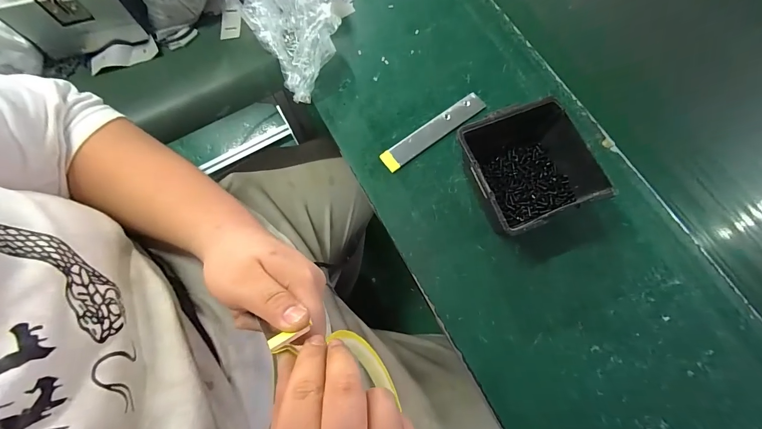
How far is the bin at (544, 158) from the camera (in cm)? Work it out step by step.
Edges: (473, 188), (584, 141)
Actual size ≈ 12.8 cm
Apparent size = √((584 - 473)² + (188 - 141)²) = 121 px
Focal length ≈ 330 px
Distance = focal length · actual size / apparent size = 330 · 12.8 / 121 = 34.9 cm
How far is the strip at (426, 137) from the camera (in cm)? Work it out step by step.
Edges: (384, 165), (480, 97)
Actual size ≈ 14.0 cm
Apparent size = √((480 - 384)² + (165 - 97)²) = 118 px
Distance = focal length · actual size / apparent size = 330 · 14.0 / 118 = 39.2 cm
